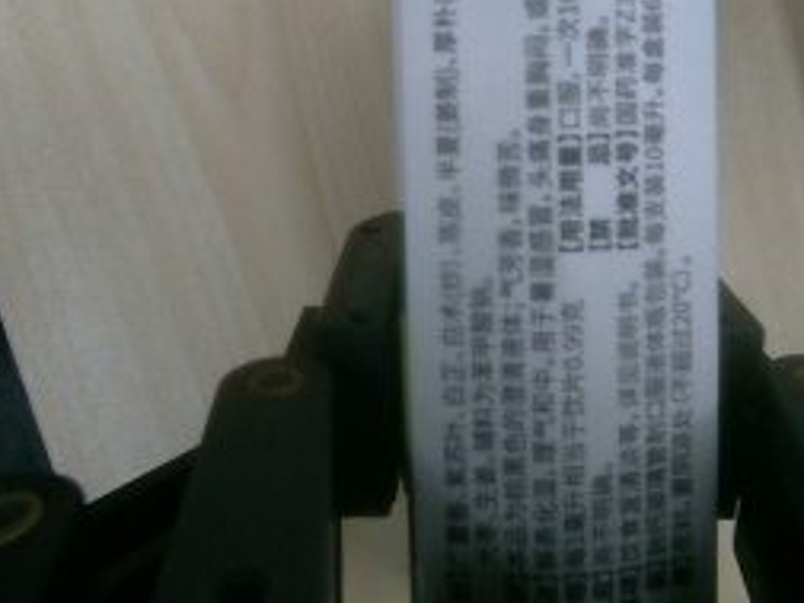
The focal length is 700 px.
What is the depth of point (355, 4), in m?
0.147
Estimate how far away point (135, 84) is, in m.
0.146
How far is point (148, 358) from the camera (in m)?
0.150
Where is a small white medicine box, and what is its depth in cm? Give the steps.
Position in the image: (556, 154)
Edge pixels: (405, 222), (714, 217)
Span in the image = √((714 - 405)² + (222 - 217)²) = 309 px
True span ≈ 3.0 cm
Depth = focal length · true span / span in the image = 700 · 3.0 / 309 = 6.8 cm
